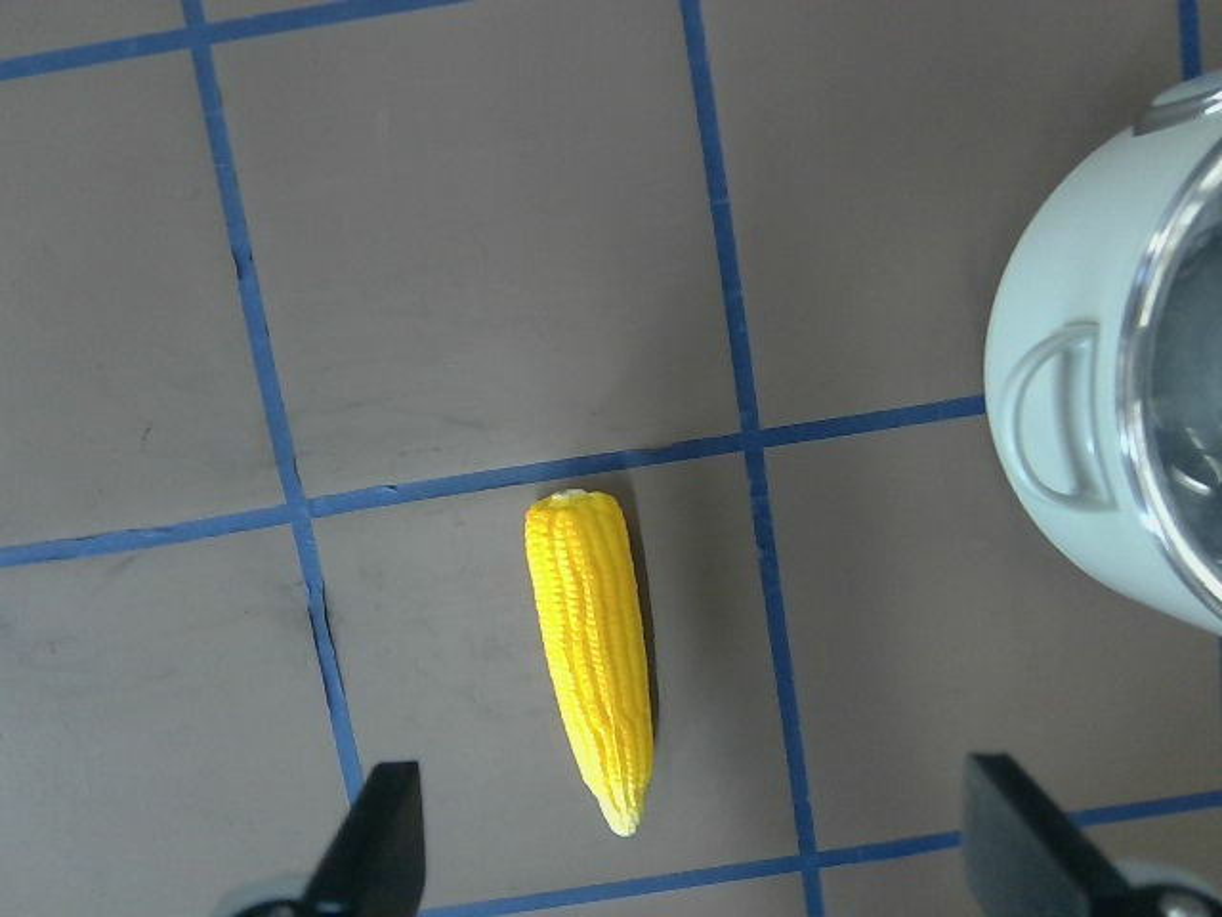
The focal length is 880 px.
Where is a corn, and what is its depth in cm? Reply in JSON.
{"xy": [579, 554], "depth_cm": 41.9}
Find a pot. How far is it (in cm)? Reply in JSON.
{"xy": [1104, 325], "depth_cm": 32.7}
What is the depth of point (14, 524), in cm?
46.3
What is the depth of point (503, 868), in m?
0.49
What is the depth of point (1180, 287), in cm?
40.4
